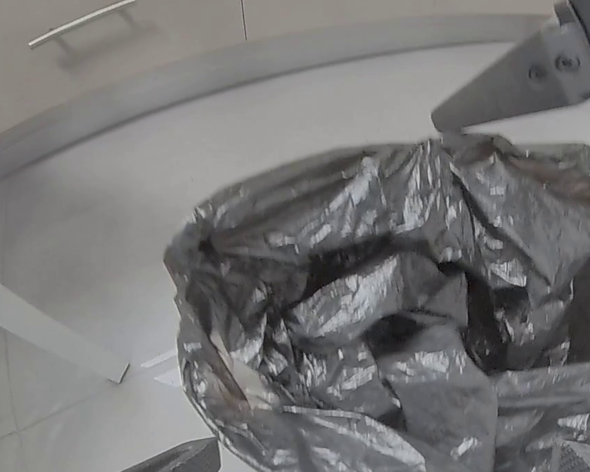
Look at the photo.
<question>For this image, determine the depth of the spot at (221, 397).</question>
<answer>It's about 0.106m away.</answer>
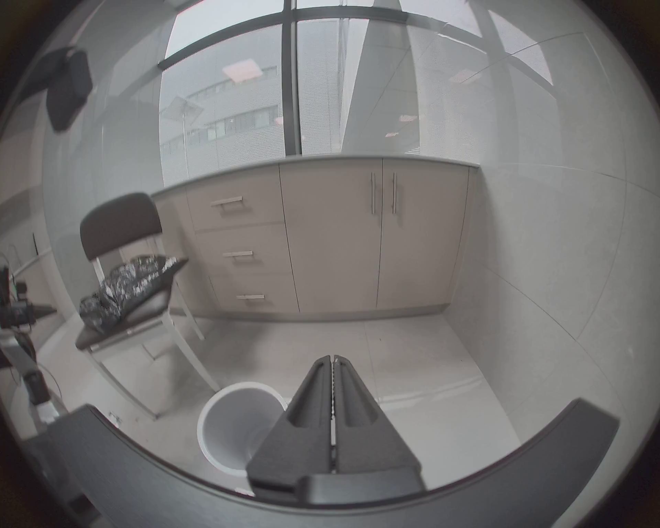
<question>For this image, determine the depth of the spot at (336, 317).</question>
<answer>It's about 0.961m away.</answer>
